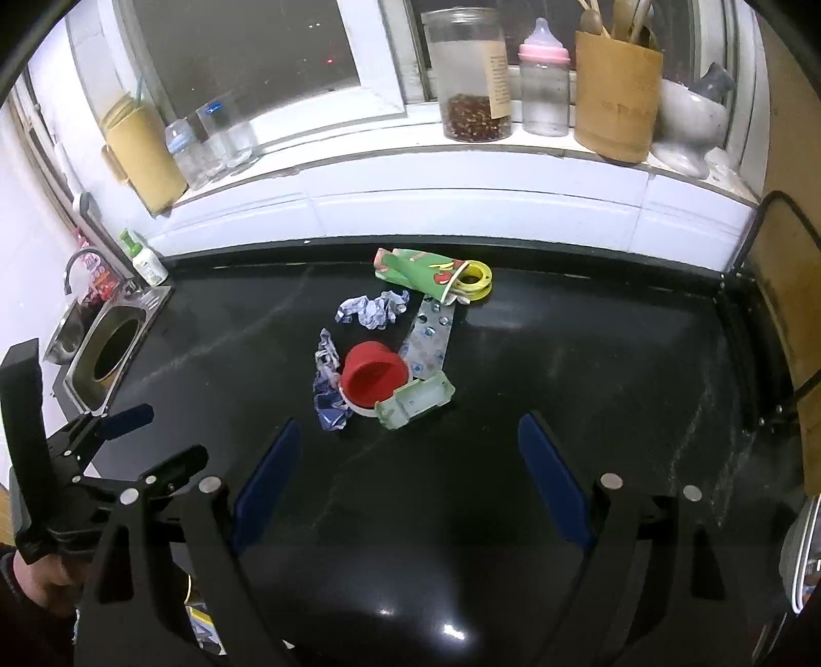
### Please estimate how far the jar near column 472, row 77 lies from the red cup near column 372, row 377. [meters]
0.333 m.

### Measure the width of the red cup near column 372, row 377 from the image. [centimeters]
6.9 cm.

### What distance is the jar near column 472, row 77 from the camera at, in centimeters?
24.1 cm.

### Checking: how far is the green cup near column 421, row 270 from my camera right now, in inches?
13.9 in.

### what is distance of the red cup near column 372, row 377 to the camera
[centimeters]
31.3 cm.

